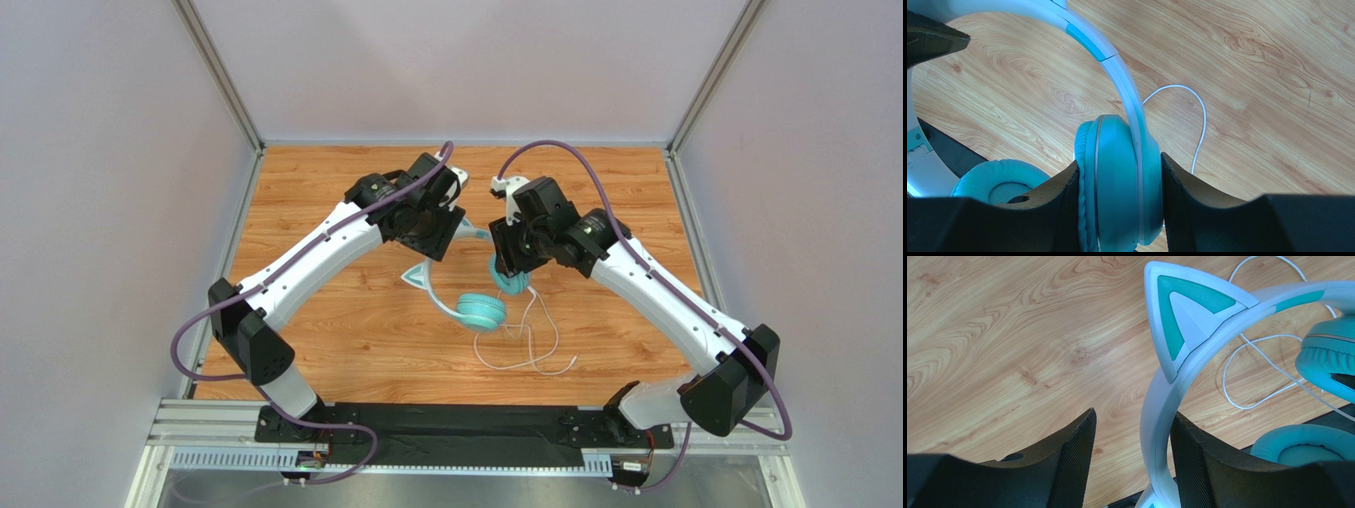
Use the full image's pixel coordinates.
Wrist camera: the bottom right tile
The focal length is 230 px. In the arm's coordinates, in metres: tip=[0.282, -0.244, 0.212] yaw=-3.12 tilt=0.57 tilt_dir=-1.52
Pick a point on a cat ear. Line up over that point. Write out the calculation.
Cat ear: pixel (1180, 314)
Going straight down, the gripper lands at: (1136, 356)
Offset right in the picture: about 0.022 m
Offset up in the picture: about 0.063 m
Picture right, in the arm's axes = (cos(yaw), sin(yaw)) = (cos(-3.12), sin(-3.12)) = (-1.000, -0.022)
Picture up, in the arm's axes = (-sin(yaw), cos(yaw)) = (0.022, -1.000)
Move = offset right * picture right + offset up * picture up = 0.022 * (-1.000, -0.022) + 0.063 * (0.022, -1.000) = (-0.021, -0.063) m
Target = tip + move = (0.282, -0.244) + (-0.021, -0.063) = (0.261, -0.307) m
Distance to move = sqrt((-0.021)^2 + (-0.063)^2) = 0.066 m
Lined up to begin with (within 0.02 m)? 0.066 >= 0.02, so no
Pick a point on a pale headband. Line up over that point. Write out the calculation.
Pale headband: pixel (1159, 429)
Going straight down, the gripper lands at: (1136, 356)
Offset right in the picture: about 0.014 m
Offset up in the picture: about 0.007 m, ignoring height (the point only appears below the landing spot because of the viewpoint)
Picture right, in the arm's axes = (cos(yaw), sin(yaw)) = (cos(-3.12), sin(-3.12)) = (-1.000, -0.022)
Picture up, in the arm's axes = (-sin(yaw), cos(yaw)) = (0.022, -1.000)
Move = offset right * picture right + offset up * picture up = 0.014 * (-1.000, -0.022) + 0.007 * (0.022, -1.000) = (-0.014, -0.007) m
Target = tip + move = (0.282, -0.244) + (-0.014, -0.007) = (0.268, -0.251) m
Distance to move = sqrt((-0.014)^2 + (-0.007)^2) = 0.016 m
Lined up to begin with (within 0.02 m)? 0.016 < 0.02, so yes
